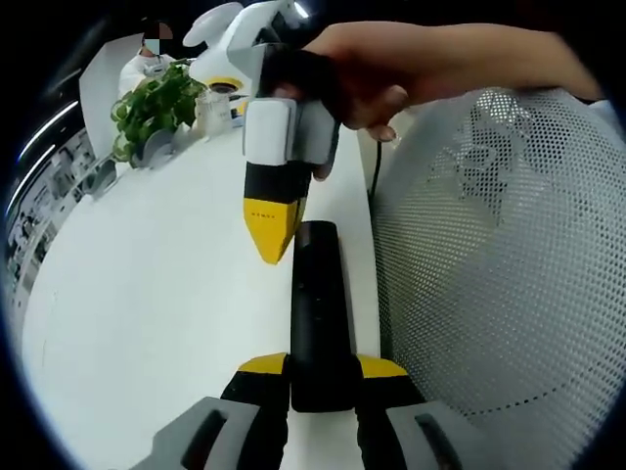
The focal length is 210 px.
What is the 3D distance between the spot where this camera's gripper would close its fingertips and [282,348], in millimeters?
29

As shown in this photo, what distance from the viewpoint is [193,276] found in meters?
0.160

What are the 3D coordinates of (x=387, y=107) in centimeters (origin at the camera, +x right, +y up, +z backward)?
(3.5, 8.0, -8.9)

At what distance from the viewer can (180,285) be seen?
0.153m

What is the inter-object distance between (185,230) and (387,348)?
0.239 m

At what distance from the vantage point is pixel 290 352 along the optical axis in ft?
0.401

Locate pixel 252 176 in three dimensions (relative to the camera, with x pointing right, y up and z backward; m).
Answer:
(-0.035, 0.036, -0.091)

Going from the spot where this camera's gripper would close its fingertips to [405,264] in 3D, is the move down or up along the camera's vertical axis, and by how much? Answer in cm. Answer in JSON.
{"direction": "up", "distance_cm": 4.0}

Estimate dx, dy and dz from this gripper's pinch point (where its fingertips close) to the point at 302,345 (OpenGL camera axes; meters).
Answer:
(-0.010, -0.004, 0.011)

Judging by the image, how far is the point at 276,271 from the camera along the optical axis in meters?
0.165

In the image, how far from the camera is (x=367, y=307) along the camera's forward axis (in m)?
0.145

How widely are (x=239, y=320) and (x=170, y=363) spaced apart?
0.072 m

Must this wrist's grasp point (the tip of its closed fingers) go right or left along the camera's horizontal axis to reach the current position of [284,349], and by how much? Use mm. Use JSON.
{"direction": "left", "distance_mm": 24}

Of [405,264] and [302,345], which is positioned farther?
[405,264]

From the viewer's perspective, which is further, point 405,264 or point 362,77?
point 405,264

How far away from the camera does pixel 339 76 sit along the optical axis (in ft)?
0.246

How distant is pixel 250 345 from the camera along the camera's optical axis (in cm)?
12.5

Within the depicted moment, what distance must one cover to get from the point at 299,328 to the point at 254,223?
0.229 feet

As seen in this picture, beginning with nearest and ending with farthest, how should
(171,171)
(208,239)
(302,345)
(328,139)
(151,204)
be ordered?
(328,139) → (302,345) → (208,239) → (151,204) → (171,171)

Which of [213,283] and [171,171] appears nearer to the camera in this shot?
[213,283]

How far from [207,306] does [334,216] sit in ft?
0.477

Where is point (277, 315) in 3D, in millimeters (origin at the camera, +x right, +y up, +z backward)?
(-34, -45, -140)

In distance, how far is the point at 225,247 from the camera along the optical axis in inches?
7.18

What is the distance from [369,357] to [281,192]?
0.315 feet

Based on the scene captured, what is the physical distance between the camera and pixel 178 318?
0.133 meters

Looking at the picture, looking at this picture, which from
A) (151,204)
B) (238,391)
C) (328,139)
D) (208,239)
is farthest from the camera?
(151,204)

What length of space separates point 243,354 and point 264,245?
3.02 inches
